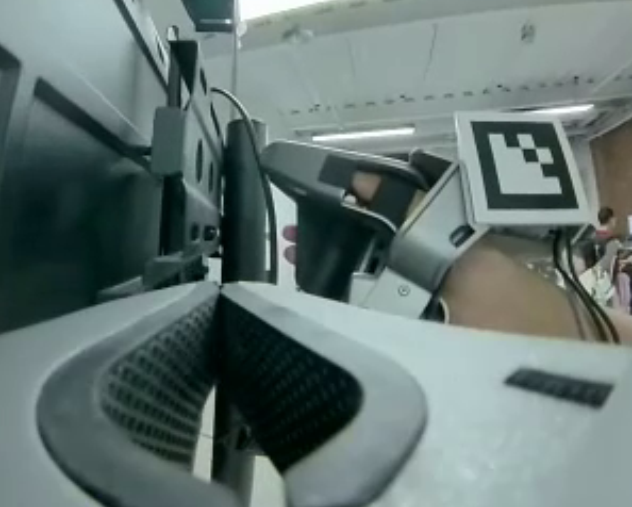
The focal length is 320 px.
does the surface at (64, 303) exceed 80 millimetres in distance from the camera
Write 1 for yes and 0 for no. 1
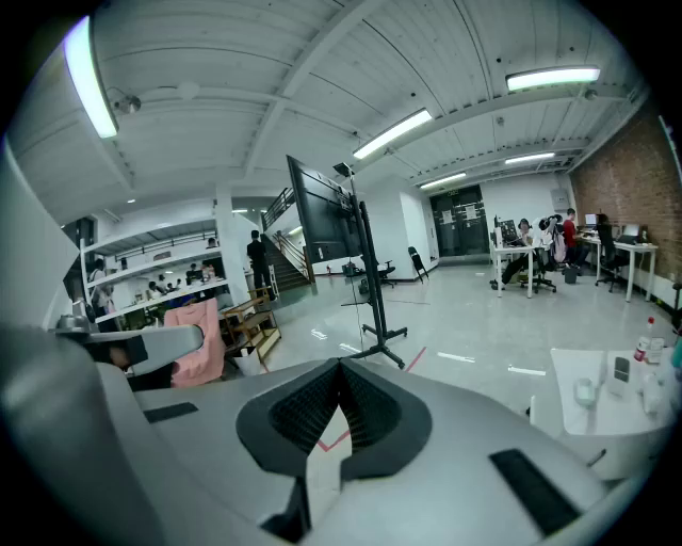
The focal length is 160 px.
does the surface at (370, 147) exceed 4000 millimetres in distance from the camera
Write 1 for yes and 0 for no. 0
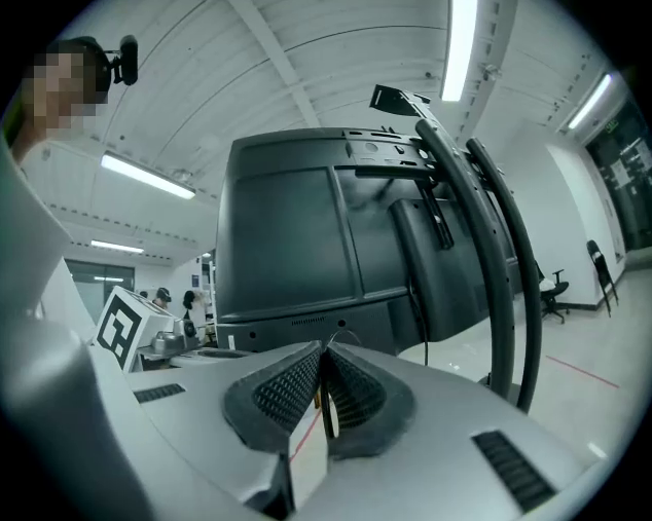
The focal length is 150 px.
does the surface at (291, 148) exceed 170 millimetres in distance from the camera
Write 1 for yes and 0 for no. 1
